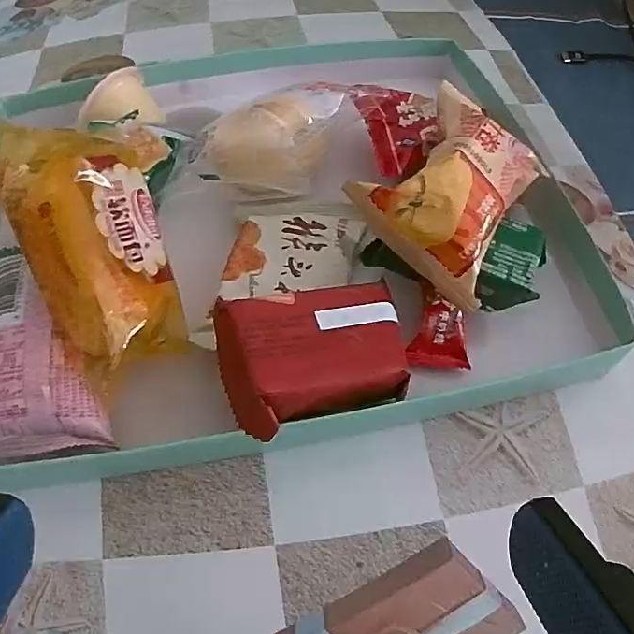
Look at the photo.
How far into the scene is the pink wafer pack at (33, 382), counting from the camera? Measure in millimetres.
~204mm

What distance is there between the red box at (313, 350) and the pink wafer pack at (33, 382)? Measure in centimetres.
~10.5cm

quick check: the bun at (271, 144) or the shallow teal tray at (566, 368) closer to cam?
the shallow teal tray

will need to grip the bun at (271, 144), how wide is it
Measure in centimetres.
~5.2cm

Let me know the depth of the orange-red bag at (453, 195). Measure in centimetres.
~20.6cm

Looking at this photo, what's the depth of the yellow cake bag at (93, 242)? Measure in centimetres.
~19.0cm

